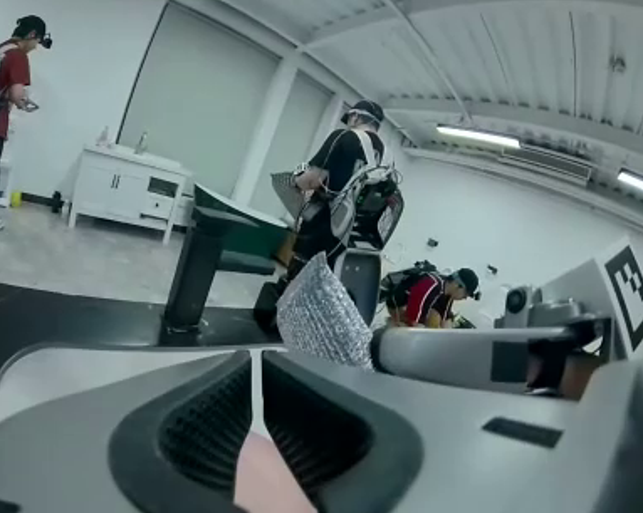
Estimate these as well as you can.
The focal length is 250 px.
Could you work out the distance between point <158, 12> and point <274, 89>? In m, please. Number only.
1.60
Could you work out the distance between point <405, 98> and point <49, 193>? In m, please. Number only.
4.65
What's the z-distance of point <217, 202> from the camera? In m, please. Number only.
2.21
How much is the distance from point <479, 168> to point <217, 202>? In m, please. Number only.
4.27
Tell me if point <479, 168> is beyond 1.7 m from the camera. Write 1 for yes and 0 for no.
1
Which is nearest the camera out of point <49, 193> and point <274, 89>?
point <49, 193>
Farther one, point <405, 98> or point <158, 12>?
point <405, 98>
